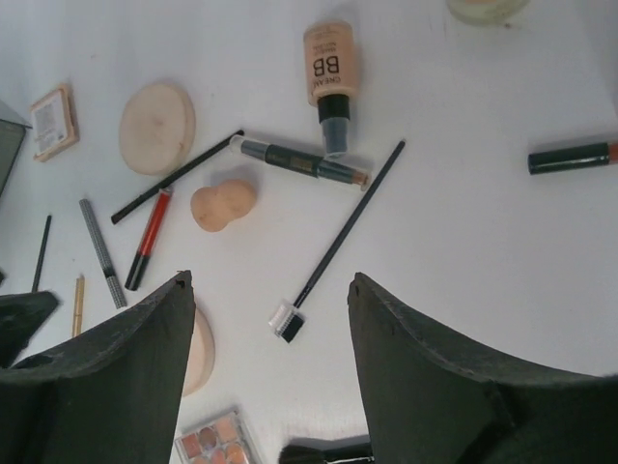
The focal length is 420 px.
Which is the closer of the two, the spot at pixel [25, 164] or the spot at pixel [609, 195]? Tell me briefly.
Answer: The spot at pixel [609, 195] is nearer the lens.
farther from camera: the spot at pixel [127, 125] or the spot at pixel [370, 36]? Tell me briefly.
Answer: The spot at pixel [127, 125].
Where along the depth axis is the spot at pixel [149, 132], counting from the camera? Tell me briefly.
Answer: Around 0.389 meters.
